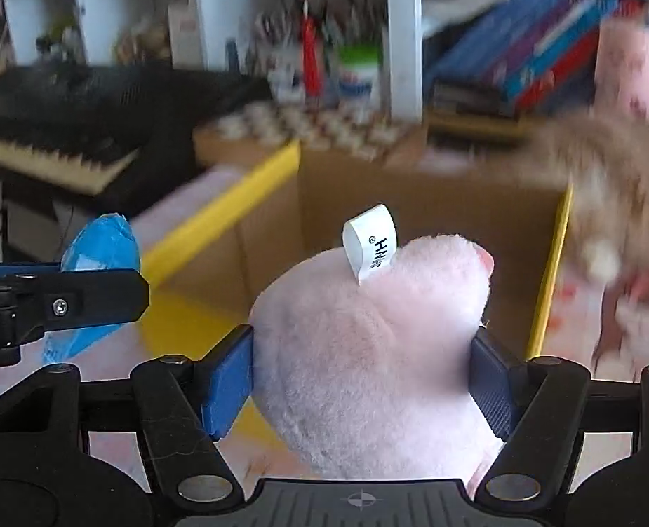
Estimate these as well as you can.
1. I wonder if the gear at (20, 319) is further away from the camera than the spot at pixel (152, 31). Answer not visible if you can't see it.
not visible
2. the round pink plush toy at (370, 347) further than 8 cm from cam
Answer not visible if you can't see it.
yes
3. Is the spot at pixel (606, 359) less than 70 cm out from the lens?
yes
4. The spot at pixel (1, 467) and the spot at pixel (229, 263): which one is nearer to the camera? Answer in a sentence.
The spot at pixel (1, 467) is closest.
